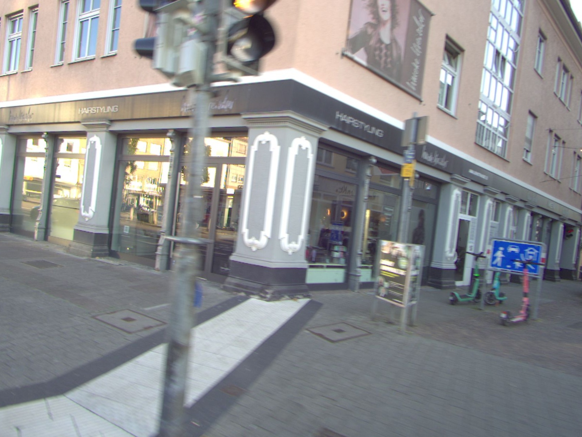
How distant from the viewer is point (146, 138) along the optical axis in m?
8.87

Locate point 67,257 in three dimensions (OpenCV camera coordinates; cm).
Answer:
(-522, 87, 817)

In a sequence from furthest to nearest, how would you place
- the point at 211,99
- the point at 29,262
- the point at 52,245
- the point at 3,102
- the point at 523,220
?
the point at 523,220 → the point at 3,102 → the point at 52,245 → the point at 29,262 → the point at 211,99

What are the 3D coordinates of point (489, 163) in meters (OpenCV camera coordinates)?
(6.48, -1.72, 12.08)

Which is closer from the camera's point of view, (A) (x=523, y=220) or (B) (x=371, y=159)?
(B) (x=371, y=159)

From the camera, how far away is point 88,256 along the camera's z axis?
27.8ft

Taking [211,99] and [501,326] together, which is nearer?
[211,99]

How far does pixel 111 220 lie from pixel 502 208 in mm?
13365

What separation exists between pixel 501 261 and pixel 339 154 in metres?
4.19

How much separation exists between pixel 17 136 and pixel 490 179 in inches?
605

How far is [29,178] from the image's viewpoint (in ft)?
37.2

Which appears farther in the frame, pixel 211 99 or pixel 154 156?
pixel 154 156

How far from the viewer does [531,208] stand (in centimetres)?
1552

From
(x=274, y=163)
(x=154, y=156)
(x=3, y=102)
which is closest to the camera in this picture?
(x=274, y=163)

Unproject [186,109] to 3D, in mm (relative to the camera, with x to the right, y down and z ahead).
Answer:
(-765, -761, 2604)

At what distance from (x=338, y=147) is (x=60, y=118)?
24.4 feet

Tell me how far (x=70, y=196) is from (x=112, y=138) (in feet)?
190

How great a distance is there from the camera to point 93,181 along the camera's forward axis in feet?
28.4

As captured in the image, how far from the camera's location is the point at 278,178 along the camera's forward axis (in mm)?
6336

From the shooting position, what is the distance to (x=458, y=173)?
10.5 meters

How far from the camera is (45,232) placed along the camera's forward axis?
33.3 feet

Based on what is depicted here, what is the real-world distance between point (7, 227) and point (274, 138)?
32.8ft

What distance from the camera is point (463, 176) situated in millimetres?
10855
